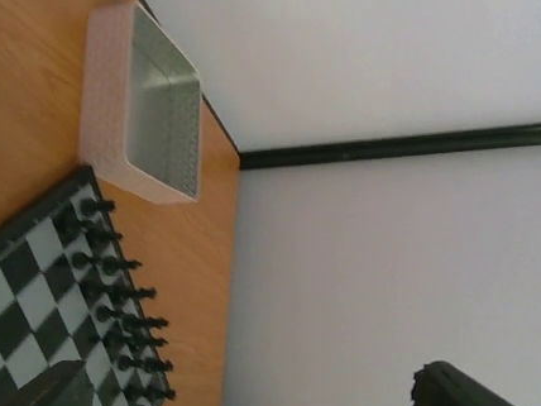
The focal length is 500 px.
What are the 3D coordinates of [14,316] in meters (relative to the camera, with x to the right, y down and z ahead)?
(-0.183, 0.081, 0.341)

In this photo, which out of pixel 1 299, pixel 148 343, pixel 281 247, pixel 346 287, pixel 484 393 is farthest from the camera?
pixel 281 247

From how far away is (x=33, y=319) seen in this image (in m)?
0.359

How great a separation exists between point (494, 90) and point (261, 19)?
38.7cm

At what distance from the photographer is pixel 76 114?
45.7cm

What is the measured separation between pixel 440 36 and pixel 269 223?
17.13 inches

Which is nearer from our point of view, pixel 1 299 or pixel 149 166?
pixel 1 299

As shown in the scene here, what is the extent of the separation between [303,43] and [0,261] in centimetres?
51.7

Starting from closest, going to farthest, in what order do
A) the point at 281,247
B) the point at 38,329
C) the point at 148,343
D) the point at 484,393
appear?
the point at 484,393, the point at 38,329, the point at 148,343, the point at 281,247

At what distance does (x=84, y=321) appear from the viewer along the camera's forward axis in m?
0.418

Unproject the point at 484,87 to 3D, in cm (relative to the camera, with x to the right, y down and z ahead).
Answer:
(33.1, -17.8, 78.1)

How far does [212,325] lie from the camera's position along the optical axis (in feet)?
2.447

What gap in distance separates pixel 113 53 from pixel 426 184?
61.8 cm

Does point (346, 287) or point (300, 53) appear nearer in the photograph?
point (300, 53)

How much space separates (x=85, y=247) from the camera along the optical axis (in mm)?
429

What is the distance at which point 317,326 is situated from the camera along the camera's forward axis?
32.91 inches

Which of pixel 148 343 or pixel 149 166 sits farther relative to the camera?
pixel 149 166

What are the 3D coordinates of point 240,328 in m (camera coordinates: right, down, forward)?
(-0.053, 0.220, 0.864)

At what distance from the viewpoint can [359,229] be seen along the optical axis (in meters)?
0.893

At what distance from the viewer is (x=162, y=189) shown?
0.527m

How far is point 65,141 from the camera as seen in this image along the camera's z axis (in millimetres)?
437

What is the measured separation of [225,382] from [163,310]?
294 millimetres

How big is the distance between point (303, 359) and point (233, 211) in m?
0.279
